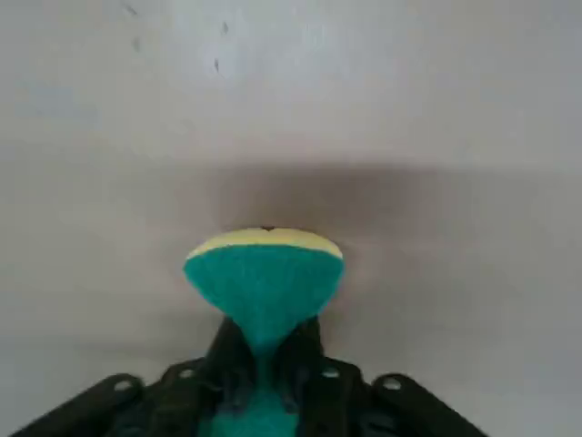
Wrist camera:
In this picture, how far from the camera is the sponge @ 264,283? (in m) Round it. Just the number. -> 0.13
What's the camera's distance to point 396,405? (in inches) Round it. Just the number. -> 3
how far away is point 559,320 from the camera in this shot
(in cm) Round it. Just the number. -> 17
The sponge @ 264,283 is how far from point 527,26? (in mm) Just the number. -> 138
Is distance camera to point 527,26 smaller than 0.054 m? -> No.
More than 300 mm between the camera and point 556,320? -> No.
